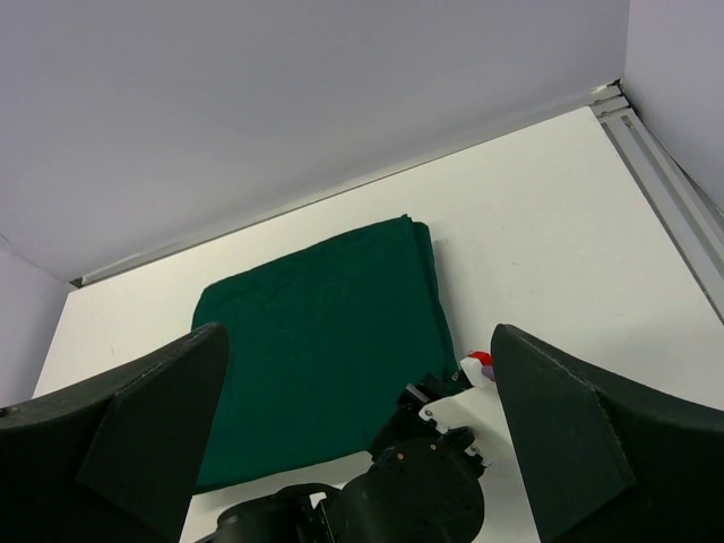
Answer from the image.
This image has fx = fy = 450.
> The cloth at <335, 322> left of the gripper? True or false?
True.
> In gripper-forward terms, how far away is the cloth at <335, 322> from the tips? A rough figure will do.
Around 24cm forward.
